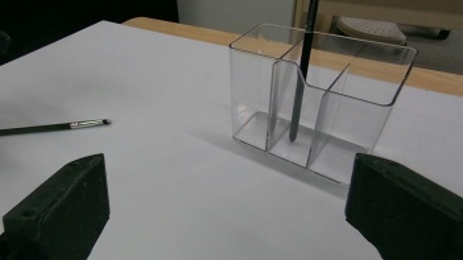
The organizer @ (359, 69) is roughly 123 millimetres across.
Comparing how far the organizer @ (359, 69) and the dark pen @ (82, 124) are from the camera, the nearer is the organizer.
